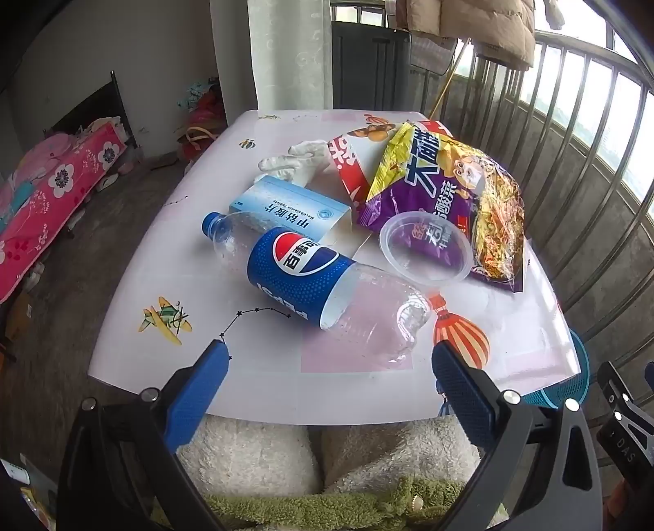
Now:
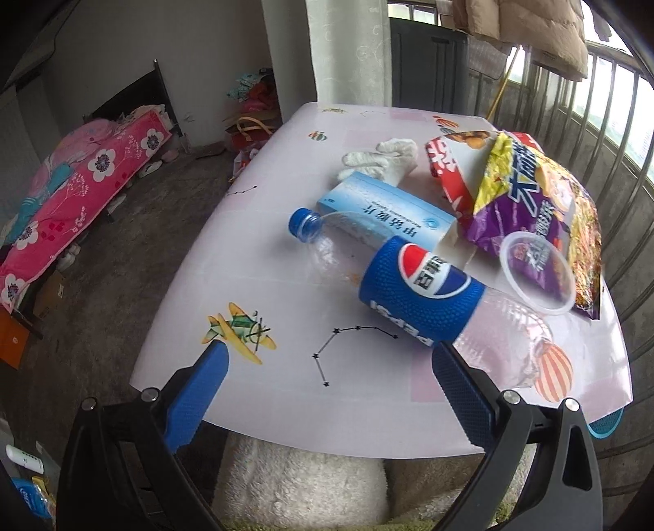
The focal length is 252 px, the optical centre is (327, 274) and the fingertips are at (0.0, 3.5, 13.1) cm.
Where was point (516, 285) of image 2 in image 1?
[394, 260]
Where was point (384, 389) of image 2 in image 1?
[277, 361]
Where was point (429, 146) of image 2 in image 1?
[330, 145]
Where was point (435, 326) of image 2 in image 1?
[303, 300]
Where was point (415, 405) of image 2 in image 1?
[304, 375]
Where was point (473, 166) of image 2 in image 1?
[373, 158]
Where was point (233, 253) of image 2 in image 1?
[164, 257]
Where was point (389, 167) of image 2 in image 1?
[301, 168]
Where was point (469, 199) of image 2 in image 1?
[366, 189]
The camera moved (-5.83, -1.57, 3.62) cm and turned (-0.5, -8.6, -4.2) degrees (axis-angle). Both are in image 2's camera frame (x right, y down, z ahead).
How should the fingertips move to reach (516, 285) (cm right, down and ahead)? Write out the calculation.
Match in image 1: (394, 260)
Lens distortion: too large to triangulate
Depth ≈ 15.2 cm
Right of the camera ≈ 14.4 cm
Down from the camera ≈ 0.8 cm
Offset = (right, down, depth) − fingertips = (14.4, 0.8, 15.2) − (0.0, 3.5, 13.1) = (14.4, -2.7, 2.1) cm
Between the fingers? no
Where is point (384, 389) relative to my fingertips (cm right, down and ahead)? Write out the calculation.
Match in image 1: (277, 361)
Lens distortion: too large to triangulate
Depth ≈ 16.5 cm
Right of the camera ≈ 4.2 cm
Down from the camera ≈ 8.3 cm
Offset = (right, down, depth) − fingertips = (4.2, 8.3, 16.5) − (0.0, 3.5, 13.1) = (4.2, 4.8, 3.4) cm
Between the fingers? no
